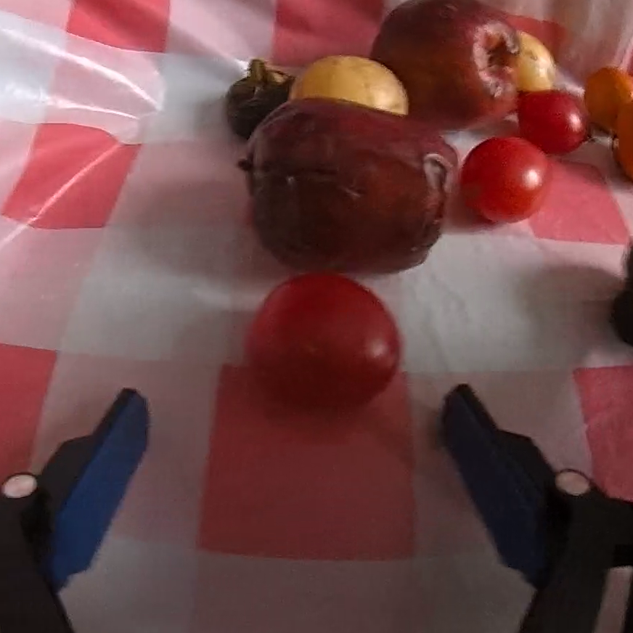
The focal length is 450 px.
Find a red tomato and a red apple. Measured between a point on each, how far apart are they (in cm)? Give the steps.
Red tomato: at (322, 340), depth ~ 10.1 cm
Red apple: at (452, 59), depth ~ 15.1 cm
Gap across the image ~ 11.3 cm
Depth gap = 15.1 - 10.1 = 5.0 cm
Straight-line distance = sqrt(gap across the image**2 + depth gap**2) = sqrt(11.3**2 + 5.0**2) = 12.4 cm
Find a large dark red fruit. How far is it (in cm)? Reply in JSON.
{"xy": [345, 185], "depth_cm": 11.1}
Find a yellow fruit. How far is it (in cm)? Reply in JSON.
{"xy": [350, 85], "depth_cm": 14.8}
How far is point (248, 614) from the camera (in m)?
0.087
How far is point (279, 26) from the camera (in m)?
0.206
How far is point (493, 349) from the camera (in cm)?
12.9
